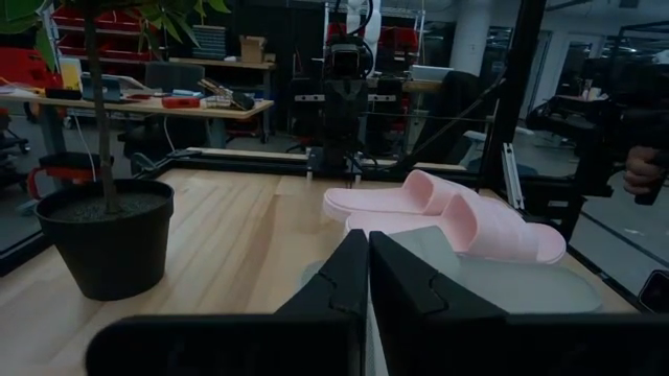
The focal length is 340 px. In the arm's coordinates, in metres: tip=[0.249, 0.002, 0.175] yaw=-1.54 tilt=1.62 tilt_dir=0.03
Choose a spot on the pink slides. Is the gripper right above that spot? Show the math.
Pink slides: pixel (450, 214)
Where the gripper would land: below the image
Gap right in the image ≈ 0.133 m
Gap up in the image ≈ 0.281 m
Image right, in the arm's axes = (cos(yaw), sin(yaw)) = (cos(-1.54), sin(-1.54)) = (0.031, -1.000)
Image up, in the arm's axes = (-sin(yaw), cos(yaw)) = (1.000, 0.031)
Move = gap right × image right + gap up × image up = 0.133 × (0.031, -1.000) + 0.281 × (1.000, 0.031) = (0.285, -0.124) m
Target = tip + move = (0.249, 0.002) + (0.285, -0.124) = (0.534, -0.122) m
Length of the move = √(0.285² + (-0.124)²) = 0.311 m
Lined up (within 0.02 m)? 0.311 ≥ 0.02, so no
